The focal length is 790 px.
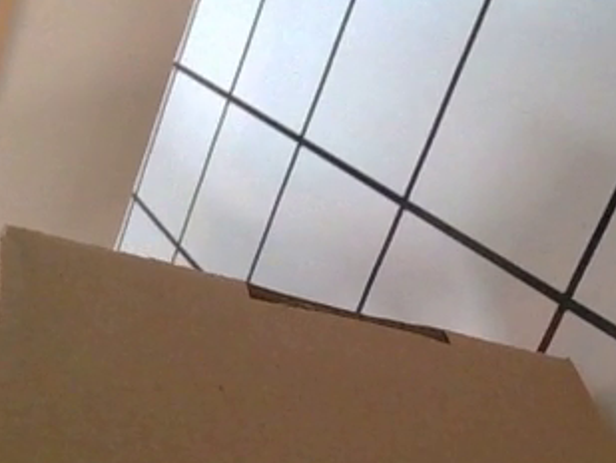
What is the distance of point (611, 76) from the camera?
259mm

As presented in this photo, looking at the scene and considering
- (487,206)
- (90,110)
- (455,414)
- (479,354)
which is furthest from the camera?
(90,110)

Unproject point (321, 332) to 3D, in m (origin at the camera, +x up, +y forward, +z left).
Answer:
(-0.024, 0.188, -0.003)

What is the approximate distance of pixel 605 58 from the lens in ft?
0.864

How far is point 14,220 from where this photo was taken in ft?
2.125

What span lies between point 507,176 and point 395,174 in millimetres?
67

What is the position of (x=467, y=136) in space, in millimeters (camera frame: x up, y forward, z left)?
(37, 312, -63)

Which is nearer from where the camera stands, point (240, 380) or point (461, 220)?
point (240, 380)

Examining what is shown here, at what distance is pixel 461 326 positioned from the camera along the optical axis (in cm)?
29.0

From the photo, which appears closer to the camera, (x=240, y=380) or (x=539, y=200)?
(x=240, y=380)

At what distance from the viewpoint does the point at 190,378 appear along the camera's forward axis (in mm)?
156

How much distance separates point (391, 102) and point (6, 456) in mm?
267

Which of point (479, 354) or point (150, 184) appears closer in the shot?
point (479, 354)

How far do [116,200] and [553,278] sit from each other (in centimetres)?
47.5

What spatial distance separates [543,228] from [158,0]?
44.5 centimetres

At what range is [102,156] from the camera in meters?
0.654

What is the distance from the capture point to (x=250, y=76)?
19.03 inches

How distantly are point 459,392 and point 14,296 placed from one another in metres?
0.108

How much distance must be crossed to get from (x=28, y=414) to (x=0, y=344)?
0.015 m

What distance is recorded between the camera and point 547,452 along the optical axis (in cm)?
19.7

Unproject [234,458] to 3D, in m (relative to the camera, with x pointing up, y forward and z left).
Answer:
(-0.042, 0.145, 0.014)

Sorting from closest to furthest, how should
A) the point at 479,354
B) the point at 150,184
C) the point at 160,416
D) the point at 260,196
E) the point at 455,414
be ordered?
1. the point at 160,416
2. the point at 455,414
3. the point at 479,354
4. the point at 260,196
5. the point at 150,184

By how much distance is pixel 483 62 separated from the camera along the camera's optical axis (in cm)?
31.4
